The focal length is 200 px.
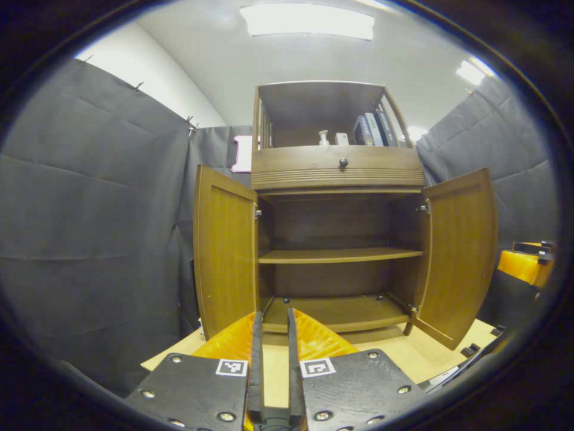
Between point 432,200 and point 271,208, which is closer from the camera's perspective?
point 432,200

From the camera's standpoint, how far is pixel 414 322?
463 millimetres

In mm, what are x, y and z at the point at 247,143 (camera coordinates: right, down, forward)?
(-305, -654, 1416)

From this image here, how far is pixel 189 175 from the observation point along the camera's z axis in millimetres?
1255

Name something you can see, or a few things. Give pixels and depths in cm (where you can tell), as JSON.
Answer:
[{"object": "round dark knob", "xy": [343, 162], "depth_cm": 58.0}, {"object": "pump bottle", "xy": [323, 138]}]

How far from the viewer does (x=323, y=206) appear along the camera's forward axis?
0.94 metres

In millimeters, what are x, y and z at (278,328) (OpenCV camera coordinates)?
(-21, 472, 594)

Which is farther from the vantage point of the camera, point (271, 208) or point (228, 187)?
point (271, 208)

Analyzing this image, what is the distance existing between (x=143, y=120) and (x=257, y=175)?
3.467ft

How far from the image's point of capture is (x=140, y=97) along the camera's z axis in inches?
31.04

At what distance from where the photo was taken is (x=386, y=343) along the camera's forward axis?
0.48 m

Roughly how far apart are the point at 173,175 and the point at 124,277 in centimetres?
82.4

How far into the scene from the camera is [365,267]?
88.1 cm

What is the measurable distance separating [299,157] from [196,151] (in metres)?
1.11

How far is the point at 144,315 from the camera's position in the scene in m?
0.68

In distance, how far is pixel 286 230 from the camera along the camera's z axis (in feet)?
3.12

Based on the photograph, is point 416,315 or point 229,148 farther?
point 229,148

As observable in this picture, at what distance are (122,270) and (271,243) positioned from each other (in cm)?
78.8
